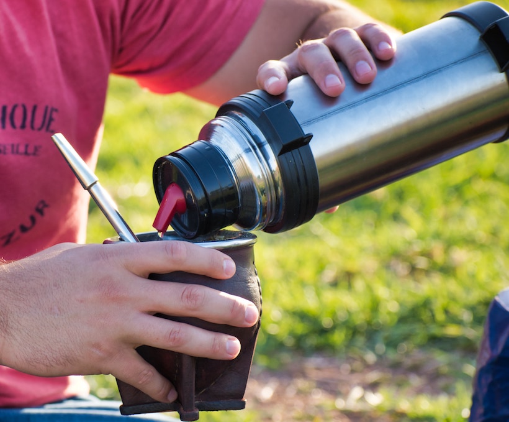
Estimate how far the black screw cap thread at (199, 188) lies from point (123, 236) in the physical scene. -> 2.5 inches.
Estimate how far the metal bombilla straw at (94, 189) lies from the red pour spout at (169, 207) in the physical scene. -> 2.1 inches.
Estimate how far point (45, 229) lies from point (97, 252) in the physical scene. -> 9.1 inches.
Under 19 inches from the camera, the metal bombilla straw at (94, 189)? (Y/N) -> N.
camera to the red pour spout at (169, 207) distance pls -> 27.8 inches.
Is point (45, 229) located more distant from the camera compared to the black screw cap thread at (199, 188)? (Y/N) -> Y.
is the camera less than 20 inches away from point (97, 252)
(Y/N) -> N.
Given 20 inches, is point (496, 76) nearer the camera than that? (Y/N) -> N.
